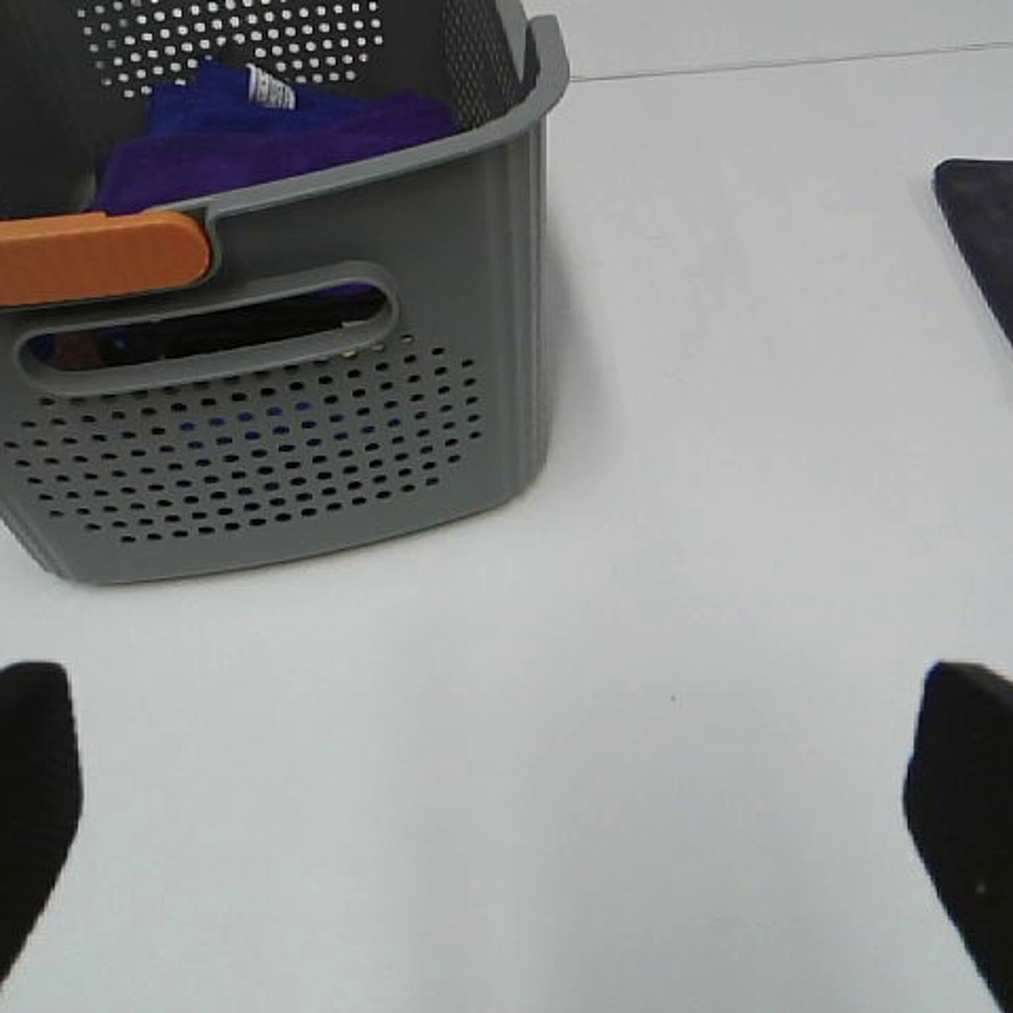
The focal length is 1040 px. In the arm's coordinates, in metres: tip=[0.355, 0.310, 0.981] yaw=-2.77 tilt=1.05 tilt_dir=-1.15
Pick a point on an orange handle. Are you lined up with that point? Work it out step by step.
Orange handle: pixel (20, 258)
Where the gripper would land if lowered straight down: below the picture
Offset right in the picture ~ -0.136 m
Offset up in the picture ~ 0.174 m
Picture right, in the arm's axes = (cos(yaw), sin(yaw)) = (cos(-2.77), sin(-2.77)) = (-0.932, -0.363)
Picture up, in the arm's axes = (-sin(yaw), cos(yaw)) = (0.363, -0.932)
Move = offset right * picture right + offset up * picture up = -0.136 * (-0.932, -0.363) + 0.174 * (0.363, -0.932) = (0.190, -0.113) m
New position = tip + move = (0.355, 0.310) + (0.190, -0.113) = (0.545, 0.197) m
Length of the move = sqrt(0.190**2 + (-0.113)**2) = 0.221 m
Lined up (within 0.02 m)? 0.221 >= 0.02, so no
